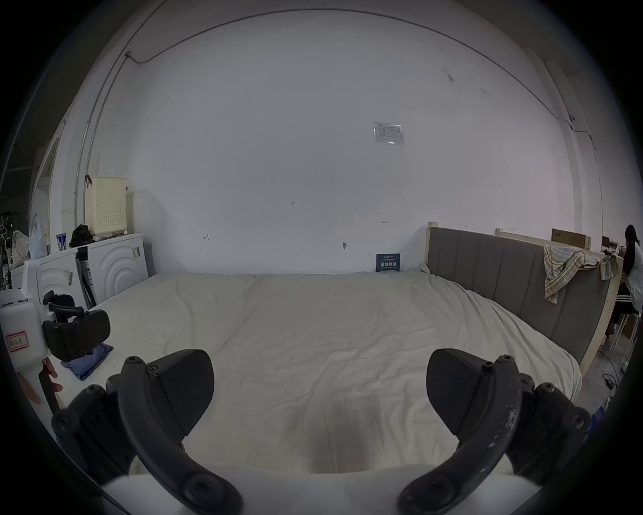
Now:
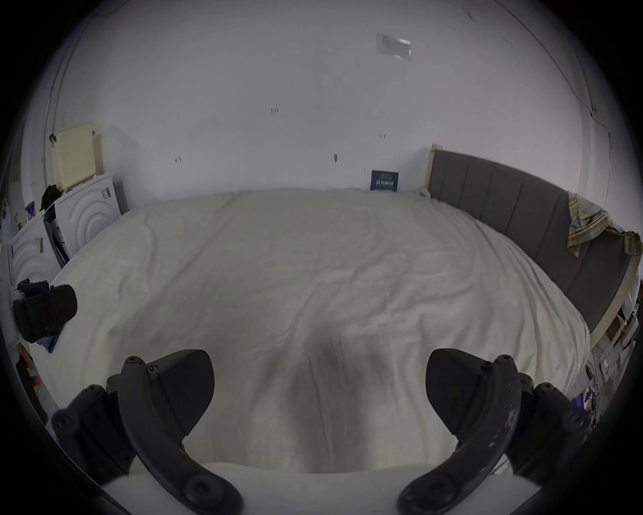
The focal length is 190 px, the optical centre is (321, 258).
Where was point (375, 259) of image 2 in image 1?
[374, 341]
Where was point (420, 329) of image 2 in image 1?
[404, 391]
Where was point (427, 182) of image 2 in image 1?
[426, 259]
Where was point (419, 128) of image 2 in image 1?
[416, 209]
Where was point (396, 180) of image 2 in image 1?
[398, 261]
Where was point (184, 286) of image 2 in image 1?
[225, 358]
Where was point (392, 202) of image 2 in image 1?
[393, 284]
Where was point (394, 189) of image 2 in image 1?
[397, 269]
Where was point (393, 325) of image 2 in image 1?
[384, 389]
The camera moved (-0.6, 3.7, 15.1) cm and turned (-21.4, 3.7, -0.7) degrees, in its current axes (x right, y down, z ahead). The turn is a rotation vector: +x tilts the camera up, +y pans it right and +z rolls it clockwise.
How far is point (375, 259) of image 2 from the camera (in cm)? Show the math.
Match in image 1: (374, 341)
Lens distortion: too large to triangulate
Depth ≈ 42.3 cm
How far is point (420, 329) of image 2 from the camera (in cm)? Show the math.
Match in image 1: (404, 391)
Lens distortion: too large to triangulate
Depth ≈ 26.9 cm
